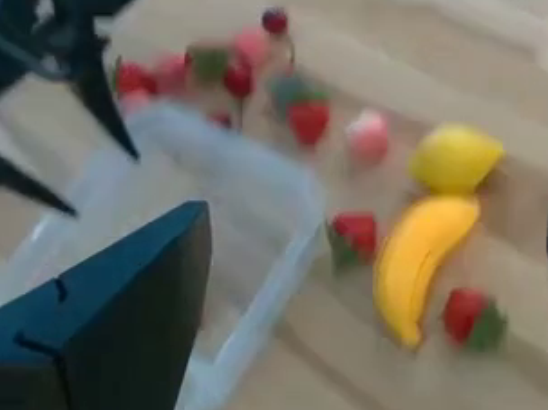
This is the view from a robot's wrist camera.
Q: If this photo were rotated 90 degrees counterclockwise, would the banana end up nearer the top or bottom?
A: top
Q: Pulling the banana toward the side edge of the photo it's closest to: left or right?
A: right
